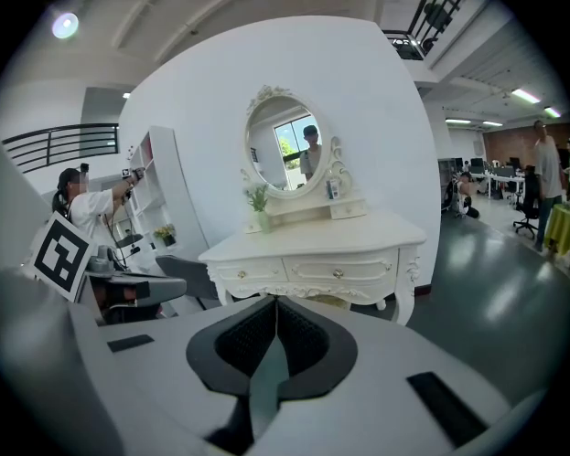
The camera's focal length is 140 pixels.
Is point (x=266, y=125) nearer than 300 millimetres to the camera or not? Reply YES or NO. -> NO
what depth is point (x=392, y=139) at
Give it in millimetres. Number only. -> 551
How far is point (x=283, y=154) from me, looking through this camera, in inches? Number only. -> 30.6
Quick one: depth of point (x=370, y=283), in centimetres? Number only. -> 40.0
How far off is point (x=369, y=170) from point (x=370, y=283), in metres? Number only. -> 0.568
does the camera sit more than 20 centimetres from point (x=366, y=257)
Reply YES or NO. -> YES
